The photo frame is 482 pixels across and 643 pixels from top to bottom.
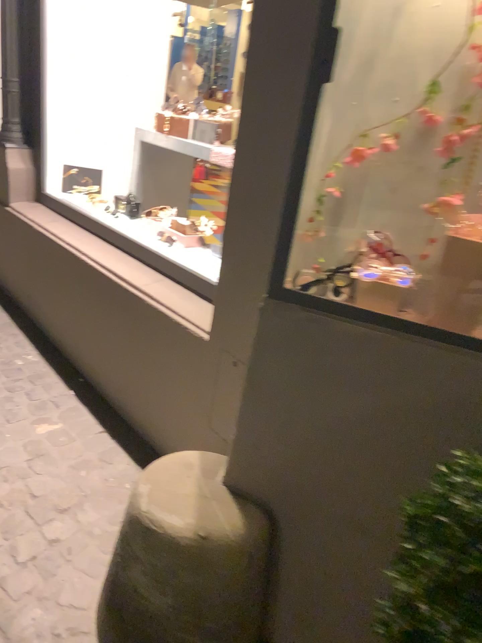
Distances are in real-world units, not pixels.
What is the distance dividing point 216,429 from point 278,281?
2.07 feet

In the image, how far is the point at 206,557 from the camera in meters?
1.17

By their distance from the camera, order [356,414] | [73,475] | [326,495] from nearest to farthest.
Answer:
[356,414], [326,495], [73,475]

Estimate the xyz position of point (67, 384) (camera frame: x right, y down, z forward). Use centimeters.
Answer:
(-75, 30, 232)

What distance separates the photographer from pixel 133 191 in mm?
3029

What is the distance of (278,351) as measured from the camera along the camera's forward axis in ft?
3.93

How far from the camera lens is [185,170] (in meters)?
2.83

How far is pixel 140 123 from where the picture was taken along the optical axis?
10.1ft

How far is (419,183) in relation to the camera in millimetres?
1151

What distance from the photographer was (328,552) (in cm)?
129

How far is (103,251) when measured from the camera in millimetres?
2322

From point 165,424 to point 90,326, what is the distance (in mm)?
654

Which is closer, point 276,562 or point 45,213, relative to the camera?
point 276,562

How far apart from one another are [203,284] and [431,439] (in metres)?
1.01

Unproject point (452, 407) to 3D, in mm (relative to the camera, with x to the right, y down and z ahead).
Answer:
(436, 190, 1097)

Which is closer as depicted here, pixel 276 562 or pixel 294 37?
pixel 294 37

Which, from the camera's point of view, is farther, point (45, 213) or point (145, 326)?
point (45, 213)

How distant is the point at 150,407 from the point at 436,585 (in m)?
1.42

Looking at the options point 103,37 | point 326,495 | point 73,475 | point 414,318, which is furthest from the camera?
point 103,37

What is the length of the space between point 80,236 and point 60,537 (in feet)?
4.48

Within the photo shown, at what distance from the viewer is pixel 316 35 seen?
1142 millimetres

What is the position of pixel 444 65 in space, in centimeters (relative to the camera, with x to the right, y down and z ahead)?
(41, -50, 107)

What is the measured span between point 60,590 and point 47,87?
7.60ft
